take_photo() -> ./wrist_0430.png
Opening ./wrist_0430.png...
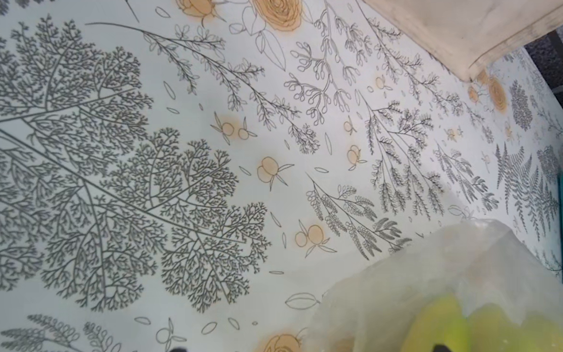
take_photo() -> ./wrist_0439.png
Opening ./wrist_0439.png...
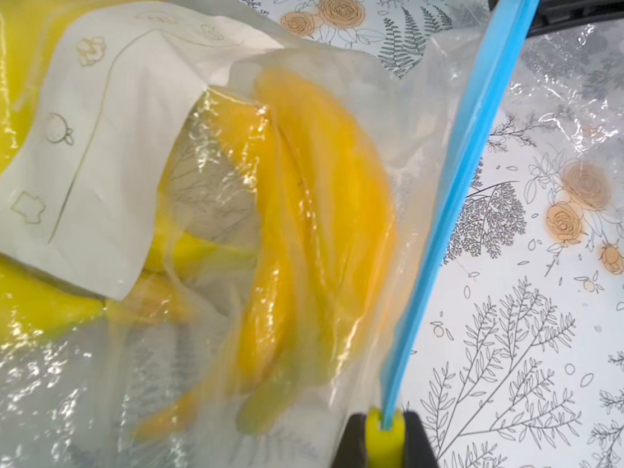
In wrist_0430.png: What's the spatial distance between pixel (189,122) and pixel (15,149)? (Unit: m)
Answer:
0.068 m
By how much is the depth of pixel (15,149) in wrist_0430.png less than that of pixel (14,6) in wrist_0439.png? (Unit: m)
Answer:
0.053 m
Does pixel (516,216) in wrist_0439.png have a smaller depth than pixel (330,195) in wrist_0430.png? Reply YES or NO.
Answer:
NO
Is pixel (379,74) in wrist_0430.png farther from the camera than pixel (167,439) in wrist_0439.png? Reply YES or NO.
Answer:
YES
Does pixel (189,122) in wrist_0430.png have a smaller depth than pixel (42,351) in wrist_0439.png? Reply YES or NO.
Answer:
YES
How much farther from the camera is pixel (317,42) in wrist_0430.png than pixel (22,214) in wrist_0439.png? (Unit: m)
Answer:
0.038 m
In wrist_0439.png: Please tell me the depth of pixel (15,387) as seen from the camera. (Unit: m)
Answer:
0.201 m
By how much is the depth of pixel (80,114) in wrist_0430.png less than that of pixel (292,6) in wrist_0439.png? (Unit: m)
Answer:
0.167 m
